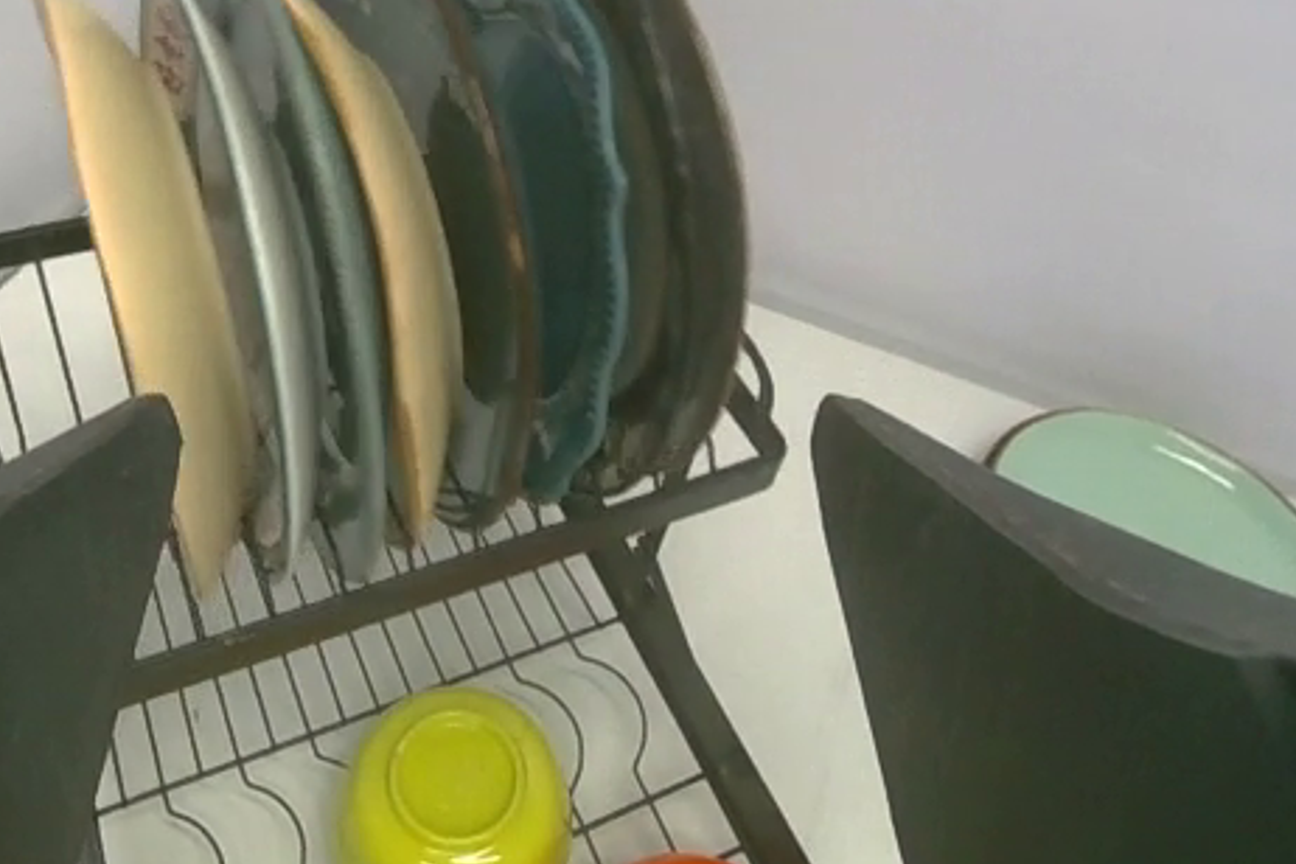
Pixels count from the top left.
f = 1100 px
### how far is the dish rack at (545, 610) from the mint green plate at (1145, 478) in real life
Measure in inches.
Close to 16.1 inches.

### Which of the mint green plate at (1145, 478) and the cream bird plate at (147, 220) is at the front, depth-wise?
Pretty sure it's the cream bird plate.

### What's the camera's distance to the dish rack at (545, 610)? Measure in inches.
It's 23.5 inches away.

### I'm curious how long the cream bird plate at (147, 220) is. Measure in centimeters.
It measures roughly 15.1 centimeters.

